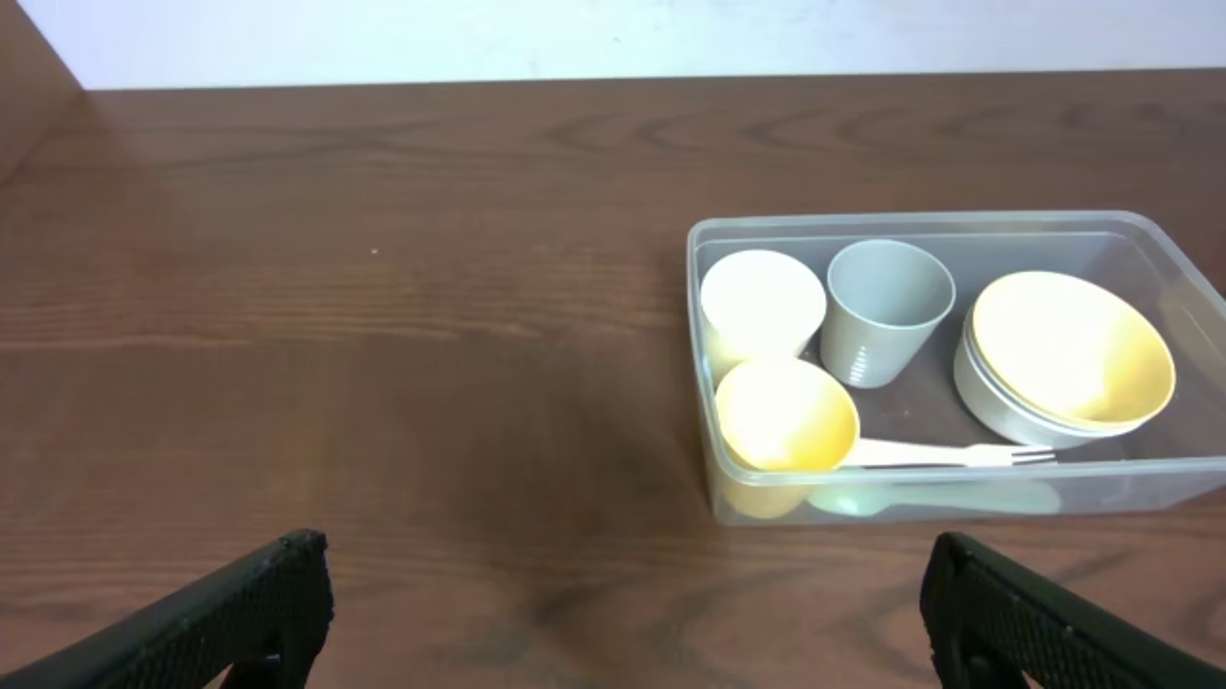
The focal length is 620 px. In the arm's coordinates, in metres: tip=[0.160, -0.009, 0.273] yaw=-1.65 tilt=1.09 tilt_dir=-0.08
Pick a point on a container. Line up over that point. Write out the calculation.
Container: at (1152, 467)
Going straight down, the gripper lands: below the picture
Offset right in the picture ≈ 0.279 m
Offset up in the picture ≈ 0.112 m
Picture right, in the arm's axes = (cos(yaw), sin(yaw)) = (cos(-1.65), sin(-1.65)) = (-0.079, -0.997)
Picture up, in the arm's axes = (-sin(yaw), cos(yaw)) = (0.997, -0.079)
Move = offset right × picture right + offset up × picture up = 0.279 × (-0.079, -0.997) + 0.112 × (0.997, -0.079) = (0.090, -0.287) m
Target = tip + move = (0.160, -0.009) + (0.090, -0.287) = (0.250, -0.296) m
Distance to move = √(0.090² + (-0.287)²) = 0.301 m
Already lined up (within 0.02 m)? 0.301 ≥ 0.02, so no
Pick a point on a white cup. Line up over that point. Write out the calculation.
White cup: at (759, 295)
Going straight down, the gripper lands: below the picture
Offset right in the picture ≈ 0.088 m
Offset up in the picture ≈ 0.224 m
Picture right, in the arm's axes = (cos(yaw), sin(yaw)) = (cos(-1.65), sin(-1.65)) = (-0.079, -0.997)
Picture up, in the arm's axes = (-sin(yaw), cos(yaw)) = (0.997, -0.079)
Move = offset right × picture right + offset up × picture up = 0.088 × (-0.079, -0.997) + 0.224 × (0.997, -0.079) = (0.216, -0.105) m
Target = tip + move = (0.160, -0.009) + (0.216, -0.105) = (0.376, -0.114) m
Distance to move = √(0.216² + (-0.105)²) = 0.240 m
Already lined up (within 0.02 m)? 0.240 ≥ 0.02, so no
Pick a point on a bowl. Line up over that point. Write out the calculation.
Bowl: at (1069, 347)
Going straight down, the gripper lands: below the picture
Offset right in the picture ≈ 0.304 m
Offset up in the picture ≈ 0.218 m
Picture right, in the arm's axes = (cos(yaw), sin(yaw)) = (cos(-1.65), sin(-1.65)) = (-0.079, -0.997)
Picture up, in the arm's axes = (-sin(yaw), cos(yaw)) = (0.997, -0.079)
Move = offset right × picture right + offset up × picture up = 0.304 × (-0.079, -0.997) + 0.218 × (0.997, -0.079) = (0.193, -0.320) m
Target = tip + move = (0.160, -0.009) + (0.193, -0.320) = (0.353, -0.329) m
Distance to move = √(0.193² + (-0.320)²) = 0.374 m
Already lined up (within 0.02 m)? 0.374 ≥ 0.02, so no
